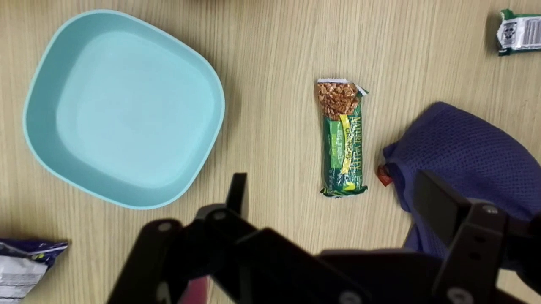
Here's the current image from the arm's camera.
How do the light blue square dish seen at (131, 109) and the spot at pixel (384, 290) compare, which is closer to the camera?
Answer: spot at pixel (384, 290)
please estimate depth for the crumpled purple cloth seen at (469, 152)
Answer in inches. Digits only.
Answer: 12.3
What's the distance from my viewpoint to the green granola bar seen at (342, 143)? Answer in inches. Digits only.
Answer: 13.5
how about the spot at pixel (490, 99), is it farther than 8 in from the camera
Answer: yes
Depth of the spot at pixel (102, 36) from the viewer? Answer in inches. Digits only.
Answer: 12.9
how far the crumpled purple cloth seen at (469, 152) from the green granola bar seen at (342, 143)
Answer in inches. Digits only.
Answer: 4.9
